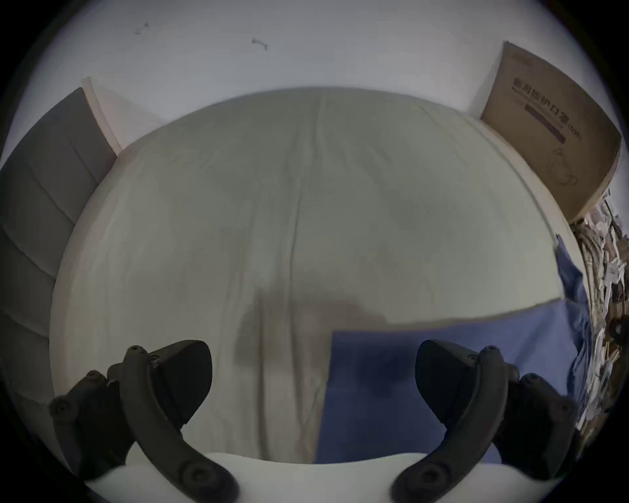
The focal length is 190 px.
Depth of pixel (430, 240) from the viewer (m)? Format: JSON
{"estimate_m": 0.142}

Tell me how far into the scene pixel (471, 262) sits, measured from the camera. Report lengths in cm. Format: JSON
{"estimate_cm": 13.1}

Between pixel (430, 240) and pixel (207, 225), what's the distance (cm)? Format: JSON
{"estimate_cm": 20.0}

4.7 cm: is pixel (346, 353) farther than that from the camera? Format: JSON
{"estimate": true}

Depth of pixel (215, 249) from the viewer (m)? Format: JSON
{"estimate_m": 0.140}

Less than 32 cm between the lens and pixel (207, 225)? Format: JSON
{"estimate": true}

